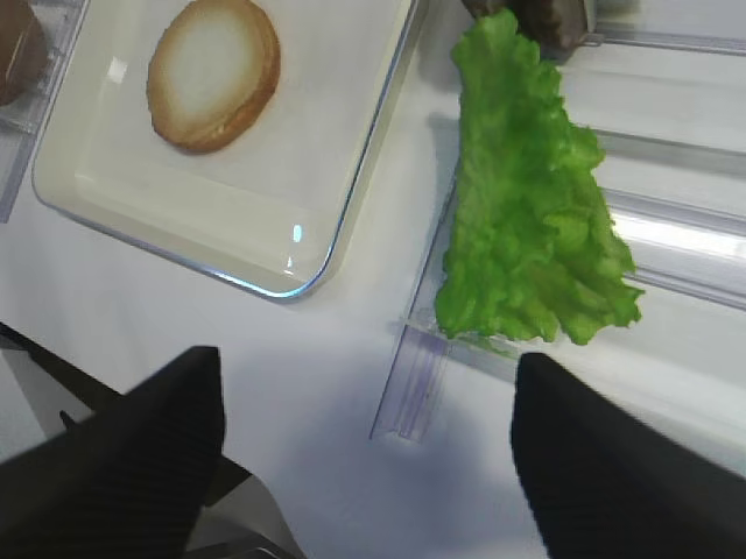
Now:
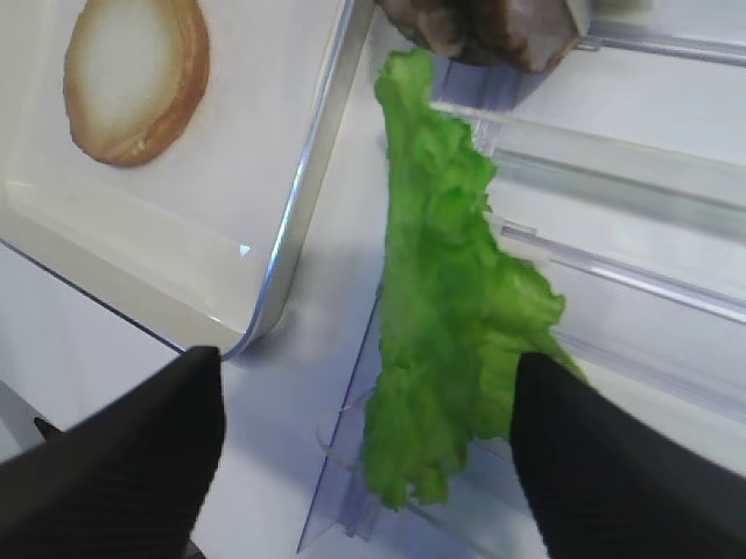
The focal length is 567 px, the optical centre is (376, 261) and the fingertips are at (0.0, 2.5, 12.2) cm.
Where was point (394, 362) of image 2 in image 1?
[474, 239]
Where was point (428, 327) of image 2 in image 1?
[508, 194]
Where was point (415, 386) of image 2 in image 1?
[497, 242]
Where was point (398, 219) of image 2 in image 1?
[477, 136]
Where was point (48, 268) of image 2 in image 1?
[115, 235]
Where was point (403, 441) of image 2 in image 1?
[486, 285]
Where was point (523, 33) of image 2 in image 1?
[560, 12]
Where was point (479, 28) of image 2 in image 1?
[529, 7]
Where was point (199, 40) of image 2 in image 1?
[275, 47]
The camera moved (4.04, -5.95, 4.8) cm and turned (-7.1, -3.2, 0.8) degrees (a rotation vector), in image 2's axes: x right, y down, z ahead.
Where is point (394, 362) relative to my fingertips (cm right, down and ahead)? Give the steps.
In image 1: (474, 239)
Lens distortion: small
Without the rotation = (474, 239) rotated by (7.1, 3.2, -0.8) degrees = (508, 166)
Parallax in y = 166 - 362 = -196 px
Pixels from centre = 166 - 261 = -95 px
Depth = (focal length × move down - pixels from centre × move ahead) / parallax = (567 × (-5.95) - (-95) × 4.8) / (-196) = (-3373.65 - (-456)) / (-196) = -2917.65 / (-196) = 14.9 cm
Right of the camera = (x - centre x) × depth / focal length = (394 - 376) × 14.9 / 567 = 0.5 cm
Down from the camera = (y - centre y) × depth / focal length = (362 - 261) × 14.9 / 567 = 2.7 cm
Offset = (right, down, depth) - fingertips = (0.5, 2.7, 14.9) - (0.0, 2.5, 12.2) = (0.5, 0.2, 2.7) cm
If I closed now, would that point be between the fingertips? no
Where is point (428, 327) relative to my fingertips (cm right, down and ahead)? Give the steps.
In image 1: (508, 194)
Lens distortion: small
Without the rotation = (508, 194) rotated by (7.1, 3.2, -0.8) degrees = (544, 118)
Parallax in y = 118 - 327 = -209 px
Pixels from centre = 118 - 261 = -143 px
Depth = (focal length × move down - pixels from centre × move ahead) / parallax = (567 × (-5.95) - (-143) × 4.8) / (-209) = (-3373.65 - (-686.4)) / (-209) = -2687.25 / (-209) = 12.9 cm
Right of the camera = (x - centre x) × depth / focal length = (428 - 376) × 12.9 / 567 = 1.2 cm
Down from the camera = (y - centre y) × depth / focal length = (327 - 261) × 12.9 / 567 = 1.5 cm
Offset = (right, down, depth) - fingertips = (1.2, 1.5, 12.9) - (0.0, 2.5, 12.2) = (1.2, -1.0, 0.7) cm
If I closed now, would that point be between the fingertips? maybe
